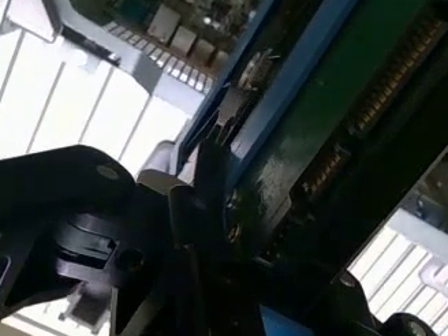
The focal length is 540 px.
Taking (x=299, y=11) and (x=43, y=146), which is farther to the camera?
(x=43, y=146)

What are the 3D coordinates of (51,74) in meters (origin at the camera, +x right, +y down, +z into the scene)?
(-0.153, -0.082, 0.488)

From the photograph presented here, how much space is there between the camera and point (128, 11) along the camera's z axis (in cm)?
43.8

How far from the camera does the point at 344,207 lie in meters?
0.104

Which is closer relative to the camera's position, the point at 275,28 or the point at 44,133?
the point at 275,28

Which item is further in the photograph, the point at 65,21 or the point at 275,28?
the point at 65,21

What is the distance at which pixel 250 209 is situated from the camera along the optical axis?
12.2 cm

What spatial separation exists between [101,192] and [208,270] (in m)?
0.025

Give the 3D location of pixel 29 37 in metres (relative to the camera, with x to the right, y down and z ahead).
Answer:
(-0.167, -0.111, 0.477)

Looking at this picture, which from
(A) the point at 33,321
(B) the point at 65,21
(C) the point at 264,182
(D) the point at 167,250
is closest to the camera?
(D) the point at 167,250

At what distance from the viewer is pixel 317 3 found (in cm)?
14.1

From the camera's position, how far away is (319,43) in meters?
0.122

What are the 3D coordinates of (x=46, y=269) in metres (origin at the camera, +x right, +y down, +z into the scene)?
(-0.032, 0.019, 0.097)

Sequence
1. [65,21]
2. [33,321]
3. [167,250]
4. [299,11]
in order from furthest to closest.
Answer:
[33,321], [65,21], [299,11], [167,250]

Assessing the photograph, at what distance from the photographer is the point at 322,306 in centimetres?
11.1

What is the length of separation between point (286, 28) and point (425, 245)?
0.237 m

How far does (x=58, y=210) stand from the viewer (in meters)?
0.092

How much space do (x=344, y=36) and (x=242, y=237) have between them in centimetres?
4.8

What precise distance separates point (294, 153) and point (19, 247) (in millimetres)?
58

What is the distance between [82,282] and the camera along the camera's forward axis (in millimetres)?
101

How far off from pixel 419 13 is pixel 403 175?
0.029 meters

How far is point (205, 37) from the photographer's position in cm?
44.1

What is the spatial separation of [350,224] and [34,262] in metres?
0.060
